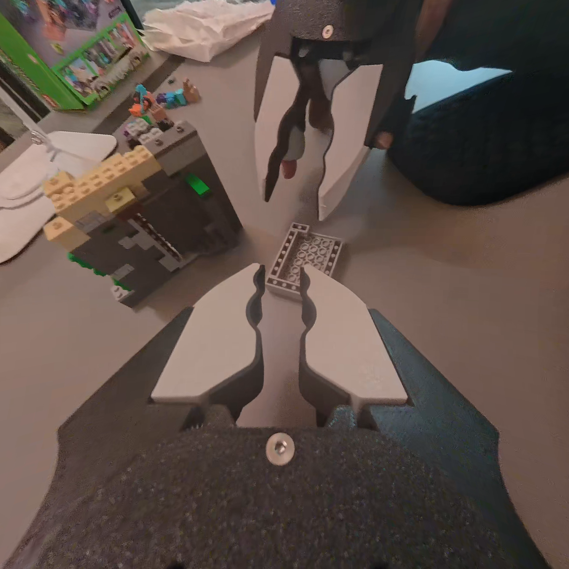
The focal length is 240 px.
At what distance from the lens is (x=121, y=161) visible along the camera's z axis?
0.150 m

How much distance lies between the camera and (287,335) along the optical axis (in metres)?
0.183

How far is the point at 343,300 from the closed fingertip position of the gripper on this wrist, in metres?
0.054

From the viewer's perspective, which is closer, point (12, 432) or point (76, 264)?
point (12, 432)

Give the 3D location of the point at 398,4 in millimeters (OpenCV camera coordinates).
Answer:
(59, -146, 124)

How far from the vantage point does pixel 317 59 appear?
6.33 inches

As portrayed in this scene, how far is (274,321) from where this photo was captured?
7.48 inches

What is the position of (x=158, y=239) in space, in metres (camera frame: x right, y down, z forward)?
(-0.106, -0.038, 0.201)

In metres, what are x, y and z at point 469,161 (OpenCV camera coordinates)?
(0.157, -0.105, 0.203)

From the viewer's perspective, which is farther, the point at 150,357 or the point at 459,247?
the point at 459,247

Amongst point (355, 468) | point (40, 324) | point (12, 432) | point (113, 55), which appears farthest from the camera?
point (113, 55)

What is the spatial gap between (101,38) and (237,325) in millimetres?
603

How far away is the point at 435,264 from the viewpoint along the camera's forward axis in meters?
0.189

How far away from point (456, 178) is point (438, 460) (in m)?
0.225

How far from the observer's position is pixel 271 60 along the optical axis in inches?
6.43

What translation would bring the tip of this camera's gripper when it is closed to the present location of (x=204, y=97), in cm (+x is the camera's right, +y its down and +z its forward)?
(-12.0, -27.6, 22.0)

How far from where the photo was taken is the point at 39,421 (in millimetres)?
185

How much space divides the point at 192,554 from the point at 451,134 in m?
0.306

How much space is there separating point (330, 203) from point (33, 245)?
34.1 centimetres

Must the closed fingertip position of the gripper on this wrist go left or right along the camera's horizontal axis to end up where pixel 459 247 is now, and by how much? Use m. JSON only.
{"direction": "right", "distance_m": 0.142}

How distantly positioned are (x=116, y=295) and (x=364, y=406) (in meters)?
0.218

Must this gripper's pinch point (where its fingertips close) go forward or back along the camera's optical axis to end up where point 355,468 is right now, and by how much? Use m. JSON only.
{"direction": "back", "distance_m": 0.097}

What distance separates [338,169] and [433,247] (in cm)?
10.3

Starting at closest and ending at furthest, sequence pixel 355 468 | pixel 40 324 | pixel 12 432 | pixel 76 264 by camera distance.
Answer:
1. pixel 355 468
2. pixel 12 432
3. pixel 40 324
4. pixel 76 264

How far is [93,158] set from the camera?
332 mm

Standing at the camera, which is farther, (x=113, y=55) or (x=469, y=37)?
(x=113, y=55)

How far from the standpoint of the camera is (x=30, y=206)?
304mm
